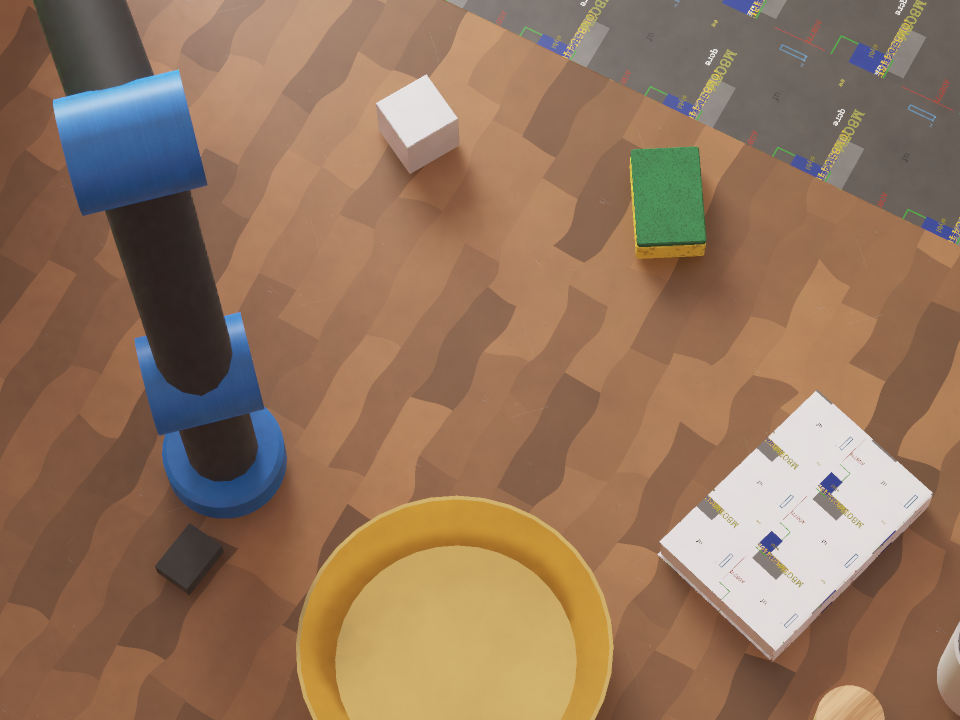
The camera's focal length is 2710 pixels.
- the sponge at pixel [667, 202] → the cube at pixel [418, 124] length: 0.21 metres
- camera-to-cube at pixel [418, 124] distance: 2.21 metres
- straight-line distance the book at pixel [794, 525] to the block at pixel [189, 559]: 0.47 metres
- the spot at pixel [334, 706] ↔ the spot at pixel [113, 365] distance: 0.34 metres
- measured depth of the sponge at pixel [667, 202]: 2.20 metres
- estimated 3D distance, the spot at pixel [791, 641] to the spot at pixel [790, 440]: 0.16 metres
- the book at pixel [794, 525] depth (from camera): 2.09 metres
